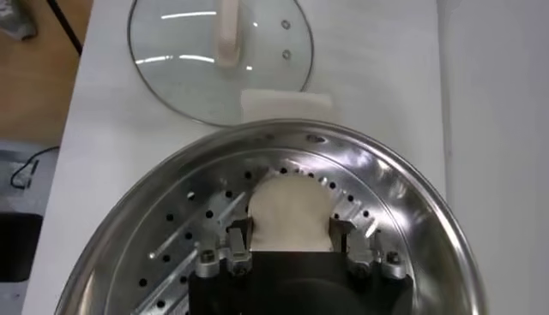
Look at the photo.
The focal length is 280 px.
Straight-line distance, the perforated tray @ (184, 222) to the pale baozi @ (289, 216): 0.093 m.
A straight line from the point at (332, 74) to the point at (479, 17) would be 0.271 m long.
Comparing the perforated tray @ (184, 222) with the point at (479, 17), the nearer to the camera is the perforated tray @ (184, 222).
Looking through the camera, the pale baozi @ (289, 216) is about 0.234 m away.
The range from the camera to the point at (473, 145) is 0.455 m.
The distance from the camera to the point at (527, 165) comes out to 0.373 m.
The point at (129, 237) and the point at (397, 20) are 0.557 m apart.
